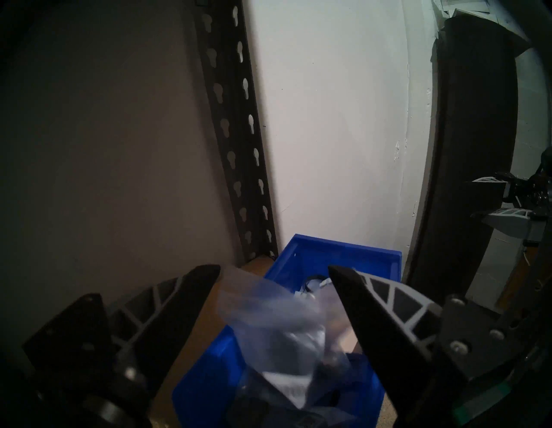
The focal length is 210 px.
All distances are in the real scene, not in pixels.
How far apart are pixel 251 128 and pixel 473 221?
78.0 cm

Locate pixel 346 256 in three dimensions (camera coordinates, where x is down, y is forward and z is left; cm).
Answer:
(4.2, 20.0, -7.0)

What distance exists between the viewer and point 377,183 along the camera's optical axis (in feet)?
1.972

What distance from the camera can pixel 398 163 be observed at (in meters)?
0.679

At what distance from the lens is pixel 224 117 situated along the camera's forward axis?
0.233m

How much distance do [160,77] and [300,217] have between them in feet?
1.007

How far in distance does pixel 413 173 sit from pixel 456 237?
0.272 m

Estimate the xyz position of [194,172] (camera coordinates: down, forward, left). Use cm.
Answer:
(-4.8, 24.1, 9.4)

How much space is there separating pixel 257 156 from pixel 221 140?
4.7 centimetres

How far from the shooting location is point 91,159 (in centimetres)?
16.8

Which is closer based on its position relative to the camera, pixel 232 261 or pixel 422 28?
pixel 232 261

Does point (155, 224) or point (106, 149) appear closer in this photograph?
point (106, 149)

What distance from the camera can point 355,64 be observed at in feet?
1.284

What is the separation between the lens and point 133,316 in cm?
6.6

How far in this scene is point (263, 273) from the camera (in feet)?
0.963

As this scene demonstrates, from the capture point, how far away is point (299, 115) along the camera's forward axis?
33.0cm

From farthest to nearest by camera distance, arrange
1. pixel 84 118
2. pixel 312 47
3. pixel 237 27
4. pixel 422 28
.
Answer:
pixel 422 28 > pixel 312 47 > pixel 237 27 > pixel 84 118
